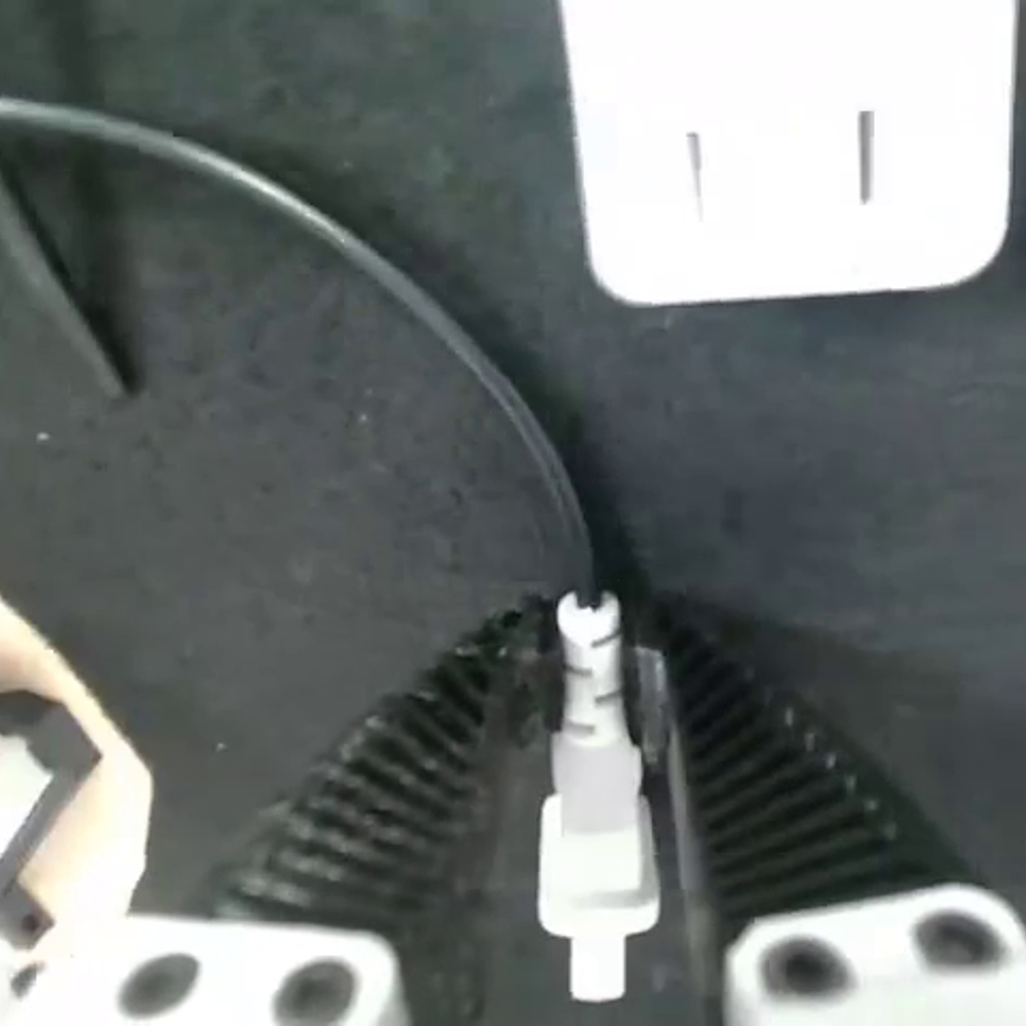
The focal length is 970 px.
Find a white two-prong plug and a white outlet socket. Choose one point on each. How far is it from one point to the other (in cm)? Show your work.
White two-prong plug: pixel (597, 781), depth ≈ 13.0 cm
White outlet socket: pixel (798, 148), depth ≈ 9.4 cm
Gap in the image plane ≈ 7.4 cm
Depth gap = 13.0 - 9.4 = 3.6 cm
Total distance = √(gap in the image plane² + depth gap²) = √(7.4² + 3.6²) = 8.2 cm
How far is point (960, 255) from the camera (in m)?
0.096
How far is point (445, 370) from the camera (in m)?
0.119
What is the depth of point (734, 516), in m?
0.120
